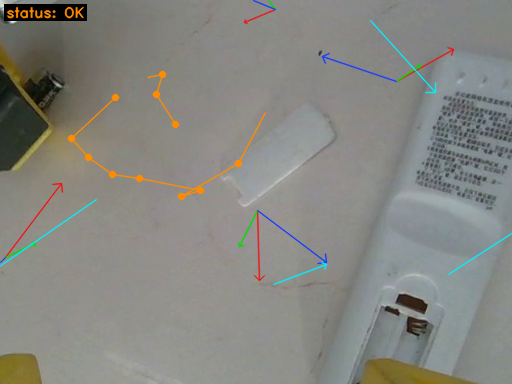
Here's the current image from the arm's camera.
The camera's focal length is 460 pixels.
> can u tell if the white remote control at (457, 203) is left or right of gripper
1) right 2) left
1
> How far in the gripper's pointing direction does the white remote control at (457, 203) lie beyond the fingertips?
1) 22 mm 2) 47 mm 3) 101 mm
3
